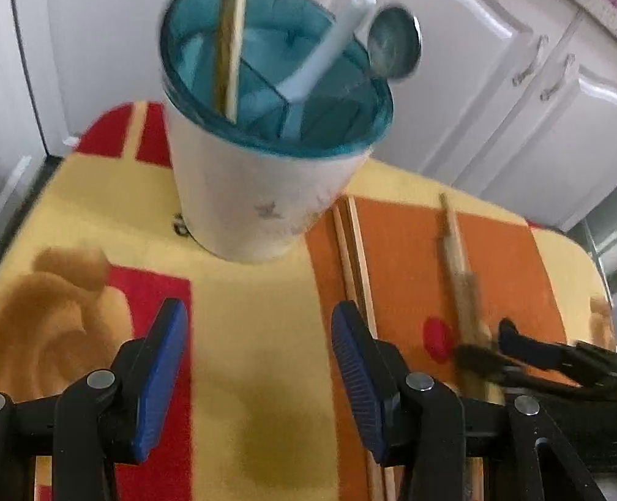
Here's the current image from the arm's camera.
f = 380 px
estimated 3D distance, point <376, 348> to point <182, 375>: 14.2 cm
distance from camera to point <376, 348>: 9.4 cm
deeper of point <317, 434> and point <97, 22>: point <97, 22>
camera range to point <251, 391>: 20.4 cm
